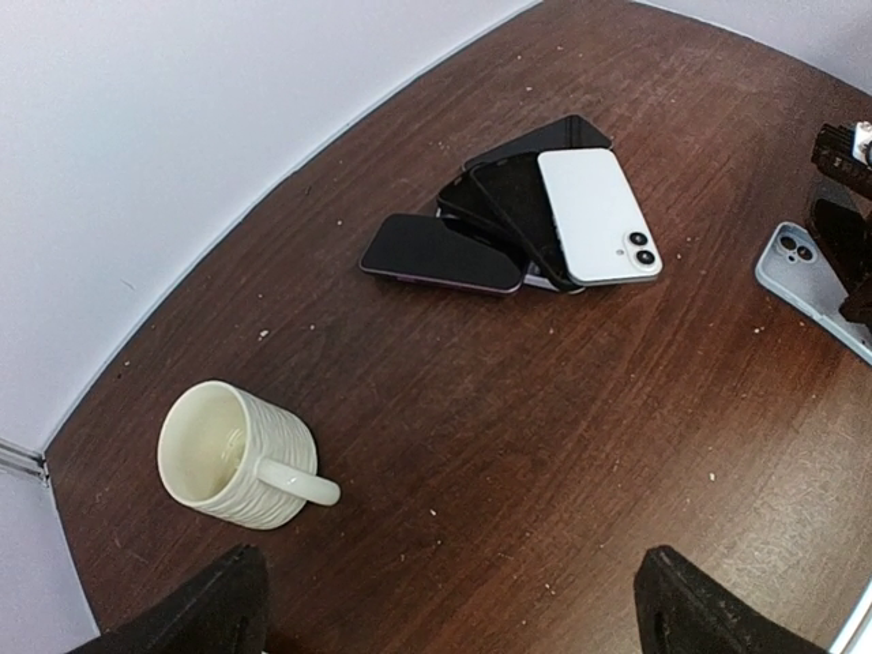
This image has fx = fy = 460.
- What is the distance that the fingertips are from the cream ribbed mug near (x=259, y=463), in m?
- 0.218 m
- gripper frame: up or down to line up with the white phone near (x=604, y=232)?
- up
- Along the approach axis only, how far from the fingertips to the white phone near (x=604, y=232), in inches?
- 10.4 in
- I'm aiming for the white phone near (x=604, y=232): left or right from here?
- right
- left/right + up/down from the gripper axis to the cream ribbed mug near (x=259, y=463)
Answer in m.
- left: 0.124 m; down: 0.097 m
